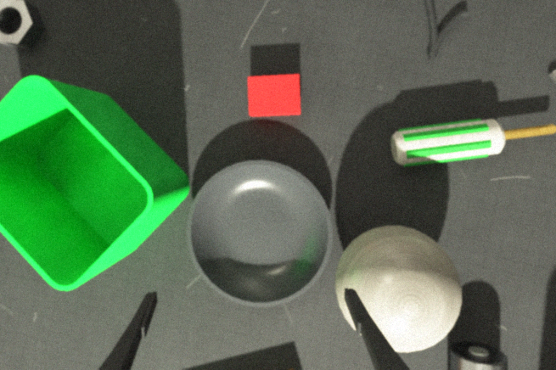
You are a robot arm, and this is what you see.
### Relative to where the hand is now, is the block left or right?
Right.

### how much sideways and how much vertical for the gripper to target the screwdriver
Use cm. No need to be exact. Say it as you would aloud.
Thirteen centimetres to the right, then two centimetres up.

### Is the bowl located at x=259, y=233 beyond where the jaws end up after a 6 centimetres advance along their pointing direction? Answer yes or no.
Yes.

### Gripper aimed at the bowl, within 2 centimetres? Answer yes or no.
No.

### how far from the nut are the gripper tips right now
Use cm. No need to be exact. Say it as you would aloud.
Thirty centimetres.

